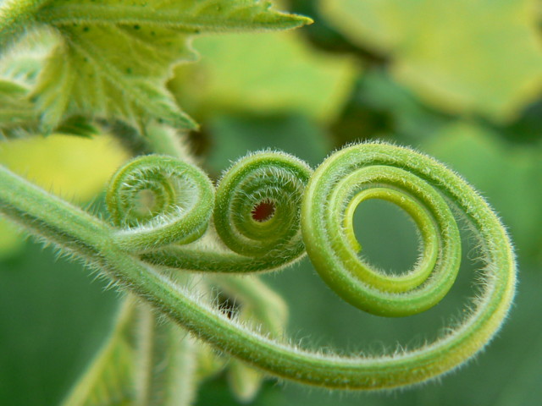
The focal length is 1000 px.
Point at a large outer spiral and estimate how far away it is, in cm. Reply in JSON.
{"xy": [397, 189], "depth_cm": 10.4}
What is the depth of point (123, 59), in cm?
12.0
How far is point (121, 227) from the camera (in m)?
0.106
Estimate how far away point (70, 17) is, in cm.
11.1
